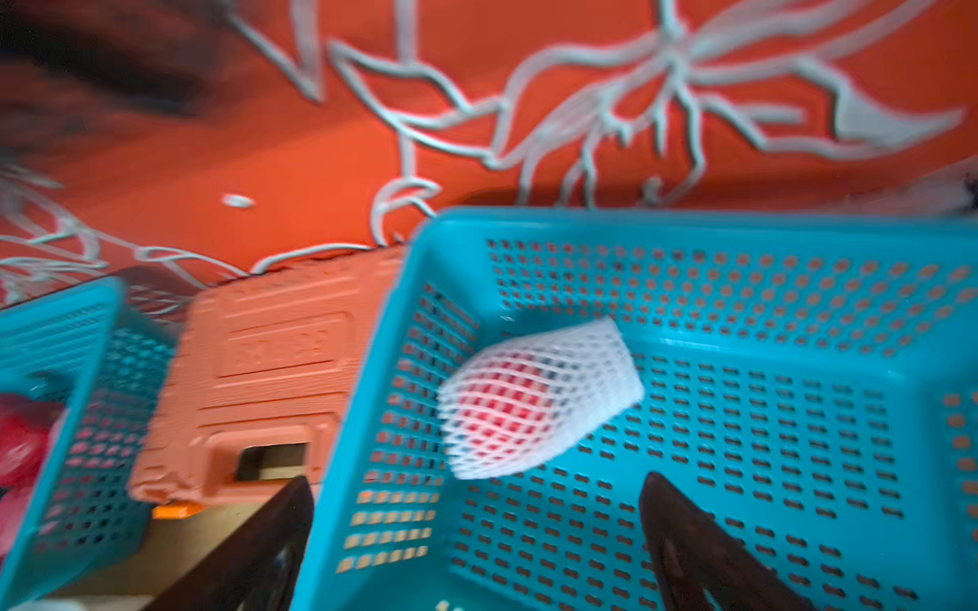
I need to line up with the orange case at column 276, row 336. How far sideways? -> left: 18.7 cm
How far in front of the end effector tip, along its axis, is the orange case at column 276, row 336? -> approximately 20.2 cm
